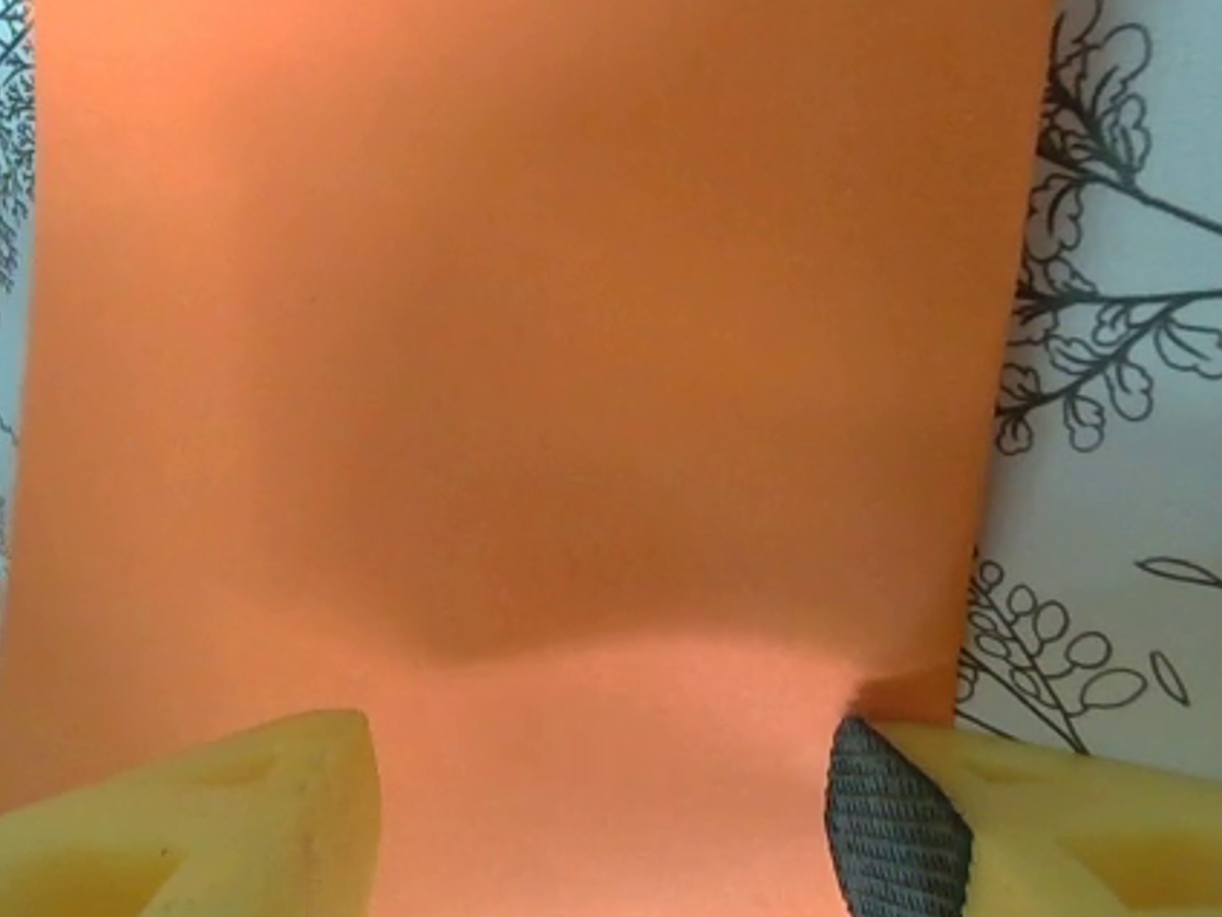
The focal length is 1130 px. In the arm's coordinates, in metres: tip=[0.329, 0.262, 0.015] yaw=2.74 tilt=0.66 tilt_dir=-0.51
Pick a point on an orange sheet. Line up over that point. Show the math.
Orange sheet: at (537, 180)
Spot straight below the gripper: (659, 728)
Error right in the picture ≈ -0.009 m
Error up in the picture ≈ 0.047 m
Picture right, in the arm's axes = (cos(yaw), sin(yaw)) = (cos(2.74), sin(2.74)) = (-0.920, 0.391)
Picture up, in the arm's axes = (-sin(yaw), cos(yaw)) = (-0.391, -0.920)
Move = error right * picture right + error up * picture up = -0.009 * (-0.920, 0.391) + 0.047 * (-0.391, -0.920) = (-0.010, -0.047) m
Target = tip + move = (0.329, 0.262) + (-0.010, -0.047) = (0.319, 0.215) m
Distance to move = sqrt((-0.010)^2 + (-0.047)^2) = 0.048 m
Already lined up (within 0.02 m)? 0.048 >= 0.02, so no
